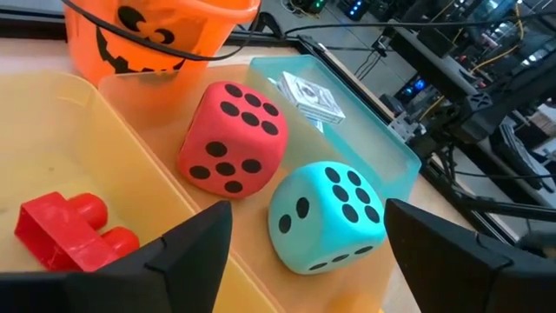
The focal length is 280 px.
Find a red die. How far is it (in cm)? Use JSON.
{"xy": [230, 156], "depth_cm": 22.9}
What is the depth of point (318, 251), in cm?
22.4
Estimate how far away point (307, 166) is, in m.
0.249
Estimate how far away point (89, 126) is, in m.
0.199
